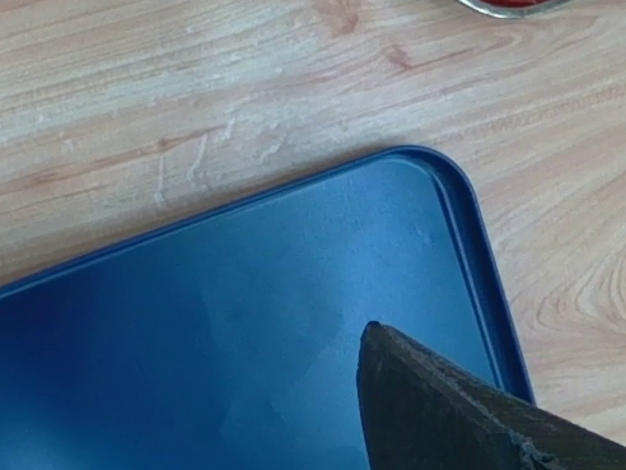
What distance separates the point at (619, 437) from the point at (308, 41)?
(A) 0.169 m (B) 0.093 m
A
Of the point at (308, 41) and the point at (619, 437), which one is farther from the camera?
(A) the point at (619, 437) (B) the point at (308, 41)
A
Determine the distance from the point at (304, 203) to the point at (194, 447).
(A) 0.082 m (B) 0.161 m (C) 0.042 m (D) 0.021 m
A
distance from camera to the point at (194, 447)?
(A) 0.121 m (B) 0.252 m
B
